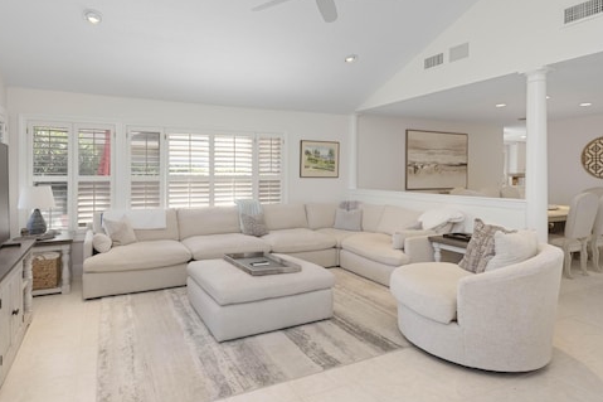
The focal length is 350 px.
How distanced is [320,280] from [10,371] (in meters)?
2.37

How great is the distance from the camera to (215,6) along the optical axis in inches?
129

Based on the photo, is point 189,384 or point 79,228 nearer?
point 189,384

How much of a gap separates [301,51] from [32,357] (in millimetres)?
3986

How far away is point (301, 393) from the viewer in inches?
88.0

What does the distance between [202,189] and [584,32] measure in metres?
4.59

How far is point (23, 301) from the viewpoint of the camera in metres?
2.74

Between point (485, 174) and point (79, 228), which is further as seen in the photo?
point (485, 174)

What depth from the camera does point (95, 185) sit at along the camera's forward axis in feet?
14.5

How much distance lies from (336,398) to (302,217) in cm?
362

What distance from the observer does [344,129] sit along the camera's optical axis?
644 centimetres

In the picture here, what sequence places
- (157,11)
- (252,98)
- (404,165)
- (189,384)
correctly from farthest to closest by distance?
1. (404,165)
2. (252,98)
3. (157,11)
4. (189,384)

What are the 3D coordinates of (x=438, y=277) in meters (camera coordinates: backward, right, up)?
(-2.95, 1.06, -0.59)

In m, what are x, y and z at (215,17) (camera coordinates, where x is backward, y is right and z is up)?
(-3.41, -0.87, 1.87)

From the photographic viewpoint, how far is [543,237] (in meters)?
3.94

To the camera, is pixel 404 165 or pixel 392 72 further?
pixel 404 165

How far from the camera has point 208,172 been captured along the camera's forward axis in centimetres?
522

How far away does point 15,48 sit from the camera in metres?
3.28

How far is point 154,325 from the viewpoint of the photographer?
3.05 metres

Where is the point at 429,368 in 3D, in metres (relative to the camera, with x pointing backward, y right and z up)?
(-2.60, 0.86, -1.13)

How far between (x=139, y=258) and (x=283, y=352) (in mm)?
1989

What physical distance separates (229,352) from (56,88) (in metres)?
3.82

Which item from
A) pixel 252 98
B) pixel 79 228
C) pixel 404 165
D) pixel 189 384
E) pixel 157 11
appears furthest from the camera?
pixel 404 165
